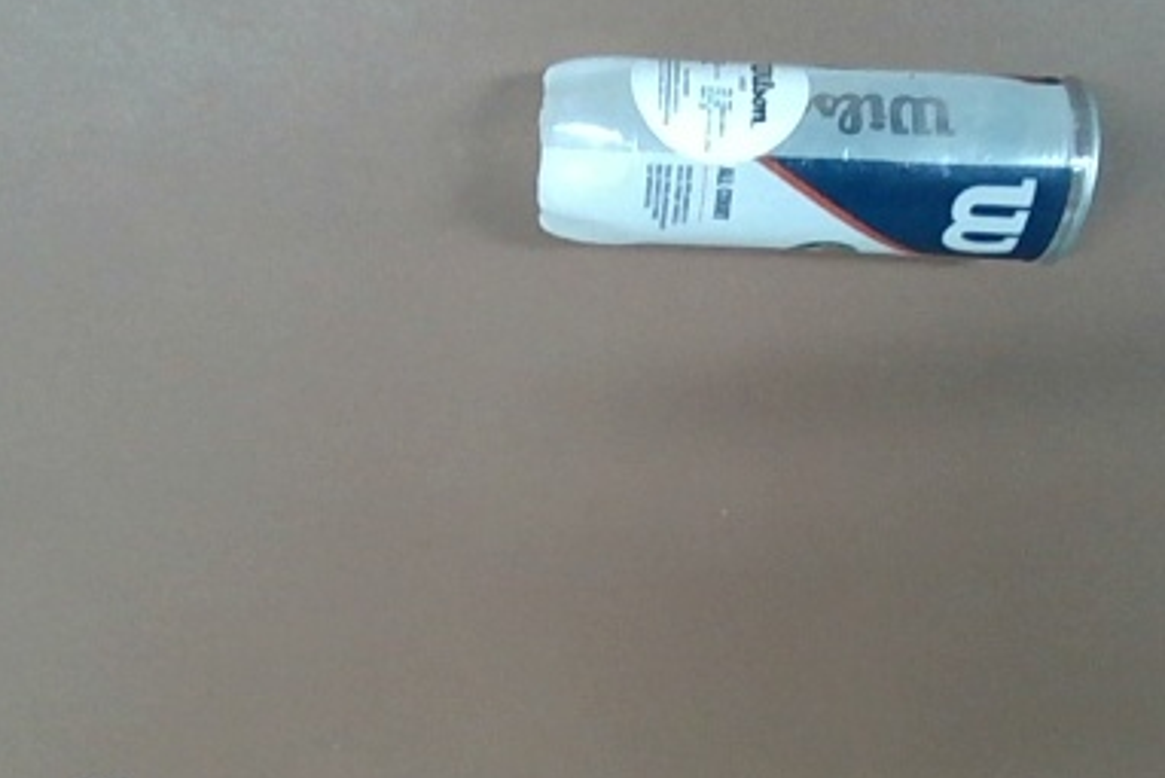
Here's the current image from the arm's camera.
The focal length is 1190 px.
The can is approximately 7.0 centimeters in width.
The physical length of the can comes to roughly 21.3 centimeters.
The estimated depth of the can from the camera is 45.4 centimeters.
